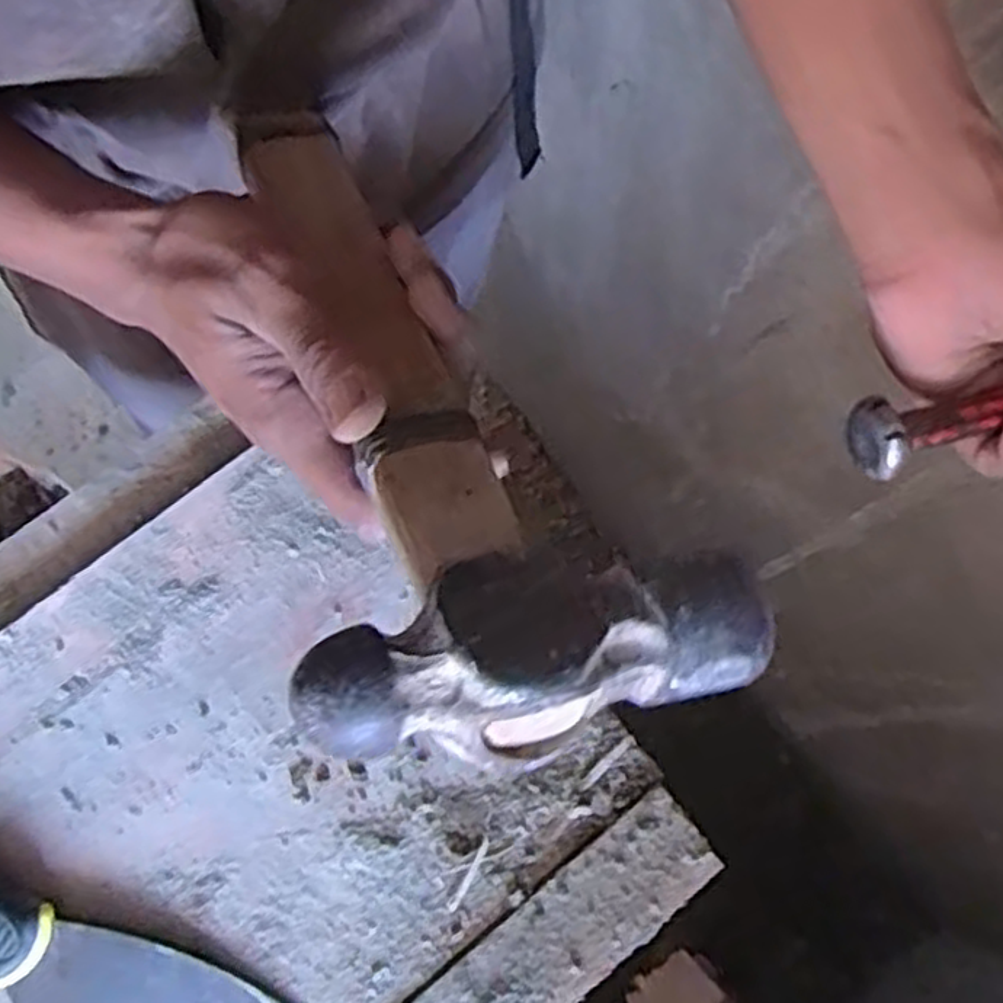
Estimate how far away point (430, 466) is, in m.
0.254
